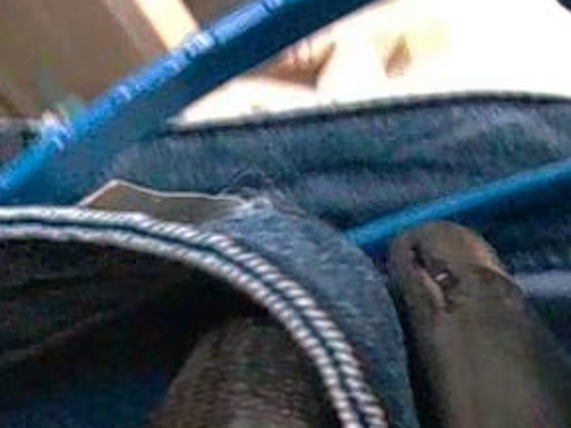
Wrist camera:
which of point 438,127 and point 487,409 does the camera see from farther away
point 438,127
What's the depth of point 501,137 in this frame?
12.3 cm
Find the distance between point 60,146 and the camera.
9.0 cm
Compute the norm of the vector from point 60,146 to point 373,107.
5.0 cm
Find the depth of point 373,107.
12.1 cm
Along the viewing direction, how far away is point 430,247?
8.5 cm
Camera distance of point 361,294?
7.2 cm
